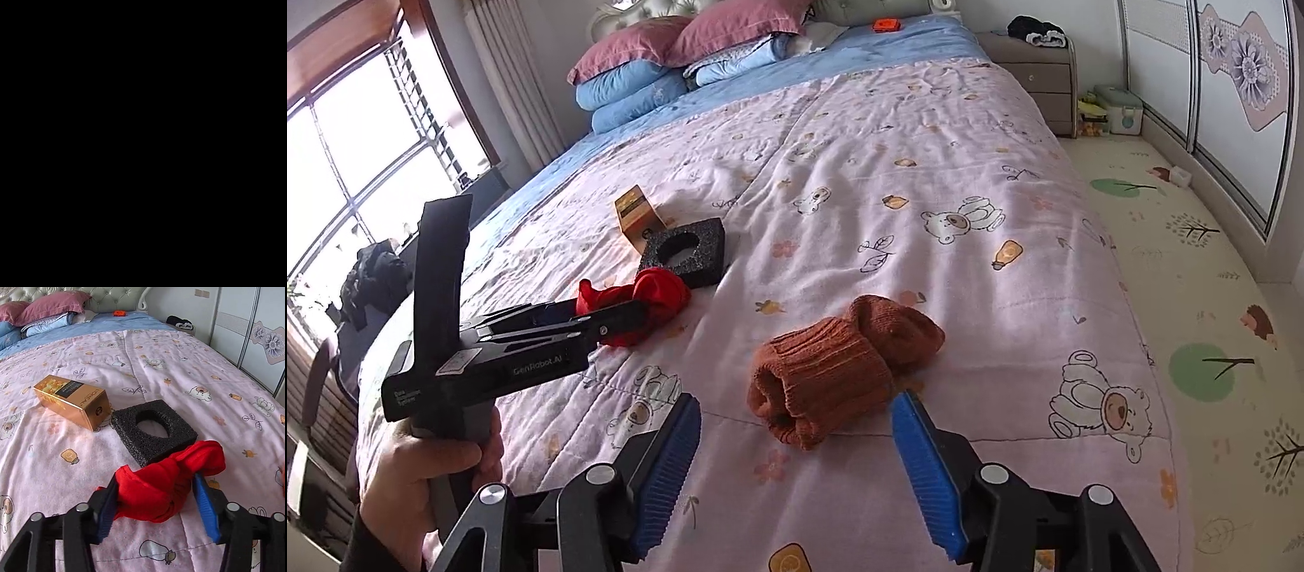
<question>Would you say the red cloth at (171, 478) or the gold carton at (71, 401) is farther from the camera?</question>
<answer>The gold carton</answer>
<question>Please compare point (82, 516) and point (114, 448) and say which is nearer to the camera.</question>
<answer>Point (82, 516)</answer>
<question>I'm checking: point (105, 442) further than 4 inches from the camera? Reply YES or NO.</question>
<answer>YES</answer>
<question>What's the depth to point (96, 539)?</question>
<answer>2.5 inches</answer>
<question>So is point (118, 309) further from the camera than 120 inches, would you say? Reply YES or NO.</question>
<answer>NO</answer>
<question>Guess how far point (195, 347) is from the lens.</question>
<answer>17.4 inches</answer>
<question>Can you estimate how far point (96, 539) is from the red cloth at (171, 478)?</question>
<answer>2.3 inches</answer>
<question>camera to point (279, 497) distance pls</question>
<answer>4.4 inches</answer>
